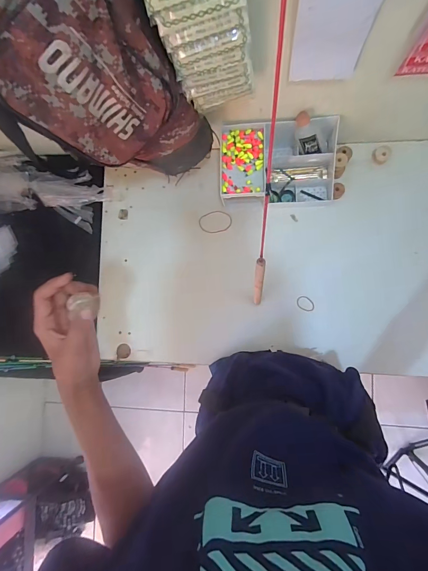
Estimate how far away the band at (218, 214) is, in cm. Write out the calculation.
Opposite edges: (198, 222), (232, 222)
Real size ≈ 7.9 cm
Size in the image = 232 - 198 = 34 px
Focal length ≈ 310 px
Depth = focal length · real size / size in the image = 310 · 7.9 / 34 = 72.0 cm
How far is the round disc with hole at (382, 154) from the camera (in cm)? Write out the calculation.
Opposite edges: (381, 145), (381, 164)
Real size ≈ 4.1 cm
Size in the image = 164 - 145 = 19 px
Depth = focal length · real size / size in the image = 310 · 4.1 / 19 = 66.9 cm
